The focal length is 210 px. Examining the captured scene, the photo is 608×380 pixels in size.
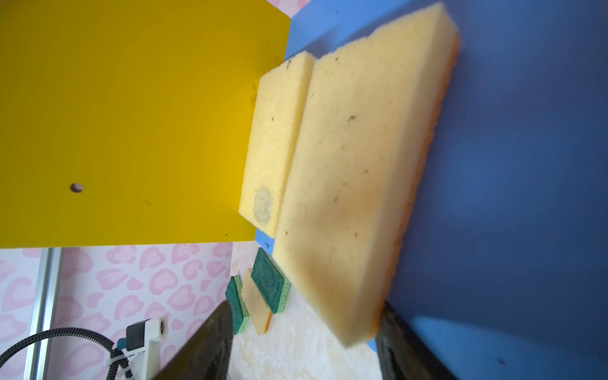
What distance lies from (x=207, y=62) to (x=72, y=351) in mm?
765

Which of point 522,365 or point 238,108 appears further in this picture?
point 238,108

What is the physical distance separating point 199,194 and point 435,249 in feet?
0.545

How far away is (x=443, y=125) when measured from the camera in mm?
85

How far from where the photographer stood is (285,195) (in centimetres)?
13.5

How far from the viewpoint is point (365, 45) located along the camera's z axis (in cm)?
9.4

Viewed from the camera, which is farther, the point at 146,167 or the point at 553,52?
the point at 146,167

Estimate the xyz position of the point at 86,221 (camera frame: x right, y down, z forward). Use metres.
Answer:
(-0.141, 0.019, 0.139)

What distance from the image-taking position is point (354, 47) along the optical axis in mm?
99

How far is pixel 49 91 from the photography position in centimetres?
12.1

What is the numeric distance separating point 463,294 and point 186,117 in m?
0.189

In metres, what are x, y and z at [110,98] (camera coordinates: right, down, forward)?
(-0.123, -0.056, 0.136)

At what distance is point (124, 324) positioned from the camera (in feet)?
1.901

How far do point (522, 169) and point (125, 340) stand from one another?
461 mm

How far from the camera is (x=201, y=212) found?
179 mm

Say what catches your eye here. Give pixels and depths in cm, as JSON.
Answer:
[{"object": "yellow side panel", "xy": [131, 114], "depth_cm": 14.3}]

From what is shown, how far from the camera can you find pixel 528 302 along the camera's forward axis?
0.203 ft

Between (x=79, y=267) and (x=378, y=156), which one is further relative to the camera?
(x=79, y=267)
